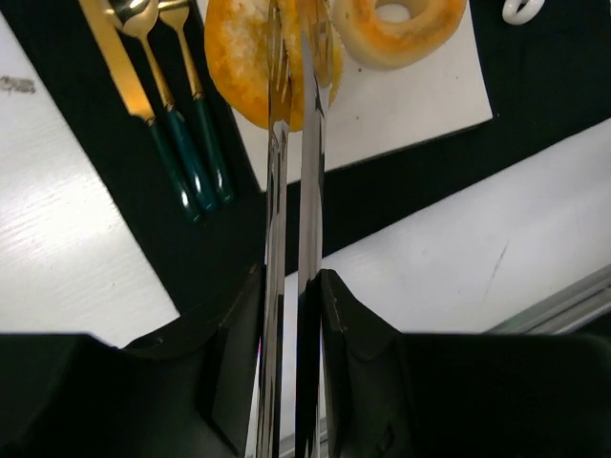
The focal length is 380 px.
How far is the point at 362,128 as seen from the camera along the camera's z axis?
0.310m

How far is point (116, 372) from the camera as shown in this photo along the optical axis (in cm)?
4.1

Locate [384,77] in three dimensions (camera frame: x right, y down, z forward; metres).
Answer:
(0.064, -0.127, 0.305)

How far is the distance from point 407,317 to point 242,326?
31.2cm

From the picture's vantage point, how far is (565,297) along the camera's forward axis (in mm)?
420

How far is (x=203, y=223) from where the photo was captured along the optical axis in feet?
1.009

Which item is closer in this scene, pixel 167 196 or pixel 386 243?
pixel 167 196

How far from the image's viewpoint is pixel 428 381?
0.032 metres

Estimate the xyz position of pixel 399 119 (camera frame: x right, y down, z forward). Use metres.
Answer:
(0.079, -0.095, 0.314)

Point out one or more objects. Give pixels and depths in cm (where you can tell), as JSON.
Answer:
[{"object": "white square plate", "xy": [400, 105], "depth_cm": 31.2}, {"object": "glossy golden ring-shaped bread", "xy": [239, 57]}]

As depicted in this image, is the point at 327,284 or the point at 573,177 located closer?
the point at 327,284

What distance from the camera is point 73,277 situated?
0.303 meters

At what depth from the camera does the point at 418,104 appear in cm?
31.4

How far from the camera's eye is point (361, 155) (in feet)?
1.027

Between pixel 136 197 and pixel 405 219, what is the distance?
235mm

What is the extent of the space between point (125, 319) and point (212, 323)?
10.76 inches

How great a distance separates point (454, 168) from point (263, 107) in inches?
7.96

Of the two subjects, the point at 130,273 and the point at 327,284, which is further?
the point at 130,273
